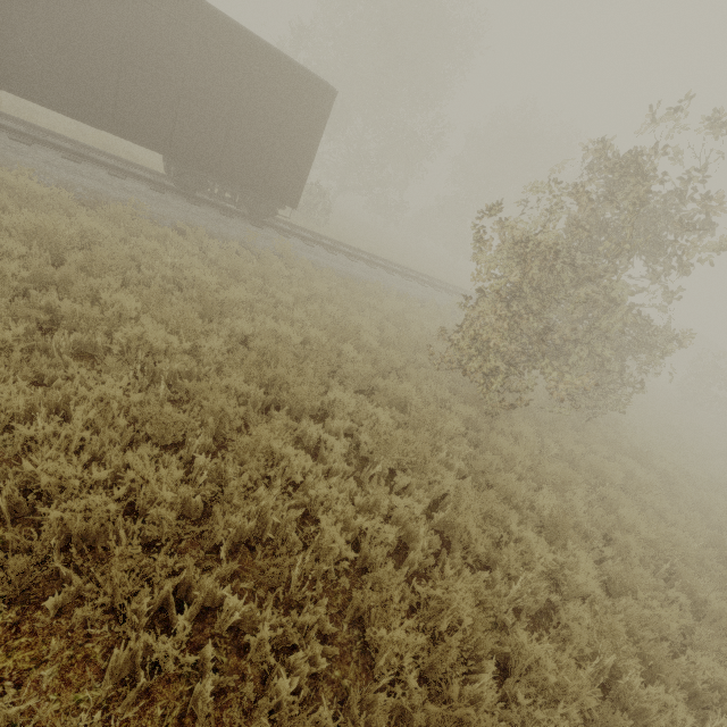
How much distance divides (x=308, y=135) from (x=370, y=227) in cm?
2192

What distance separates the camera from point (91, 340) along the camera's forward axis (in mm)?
5051

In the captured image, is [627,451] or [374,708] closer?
[374,708]

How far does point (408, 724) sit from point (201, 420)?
146 inches

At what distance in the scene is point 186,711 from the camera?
258cm

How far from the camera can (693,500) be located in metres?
10.3

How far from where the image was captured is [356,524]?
4195mm

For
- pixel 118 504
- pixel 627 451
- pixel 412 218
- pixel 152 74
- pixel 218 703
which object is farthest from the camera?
pixel 412 218

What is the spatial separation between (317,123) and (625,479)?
528 inches

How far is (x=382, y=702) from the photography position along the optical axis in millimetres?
2875

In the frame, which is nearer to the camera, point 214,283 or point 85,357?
point 85,357

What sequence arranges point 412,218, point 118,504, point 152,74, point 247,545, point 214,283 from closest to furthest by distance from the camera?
1. point 118,504
2. point 247,545
3. point 214,283
4. point 152,74
5. point 412,218

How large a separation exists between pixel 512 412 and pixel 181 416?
7.66 m

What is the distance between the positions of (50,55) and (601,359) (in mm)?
15184

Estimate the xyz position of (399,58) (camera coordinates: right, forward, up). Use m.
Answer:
(2.16, 21.91, 18.38)

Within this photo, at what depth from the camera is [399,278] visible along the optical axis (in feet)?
54.3

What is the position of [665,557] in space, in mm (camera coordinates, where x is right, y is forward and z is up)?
(5785, 6973, -3715)

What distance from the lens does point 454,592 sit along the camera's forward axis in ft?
12.5

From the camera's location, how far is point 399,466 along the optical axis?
569 cm

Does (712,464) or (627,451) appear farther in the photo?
(712,464)

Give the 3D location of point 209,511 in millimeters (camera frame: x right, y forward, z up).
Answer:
(-1650, 3896, -1589)

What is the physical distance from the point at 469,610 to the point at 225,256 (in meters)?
9.02

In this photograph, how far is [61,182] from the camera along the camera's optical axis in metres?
8.96
